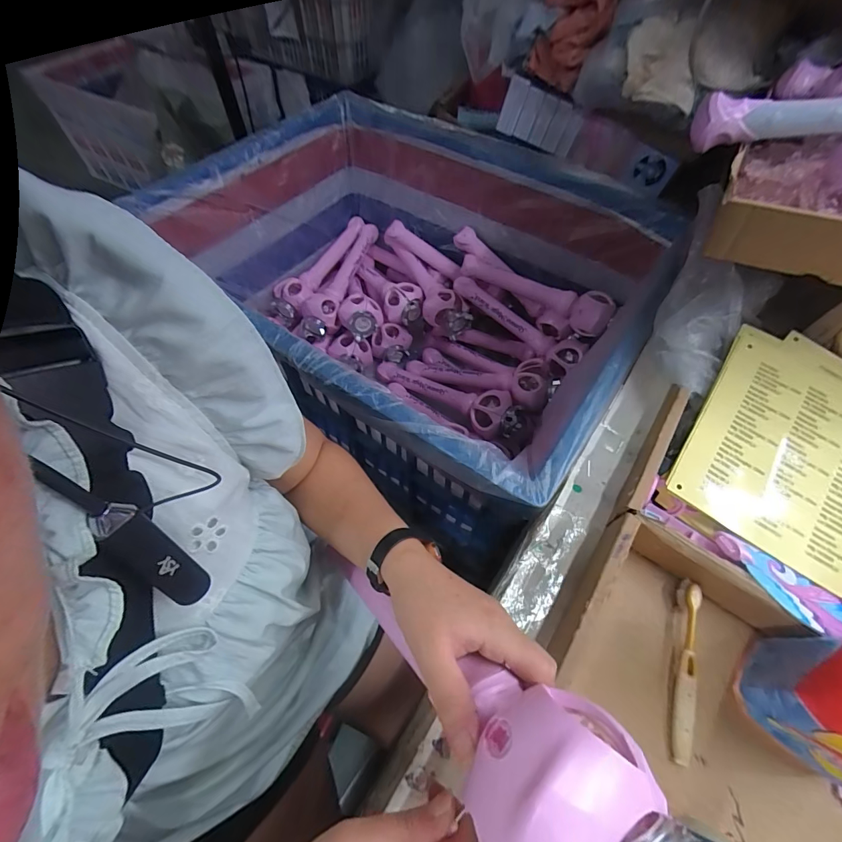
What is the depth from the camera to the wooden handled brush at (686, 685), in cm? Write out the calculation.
Opposite edges: (692, 582), (680, 766)
Actual span across the line of sight ≈ 15.6 cm
Span in pixels = √((692 − 680)² + (766 − 582)²) = 184 px
Focal length ≈ 400 px
Distance from the camera = focal length × actual span ÷ span in pixels = 400 × 15.6 ÷ 184 = 33.9 cm
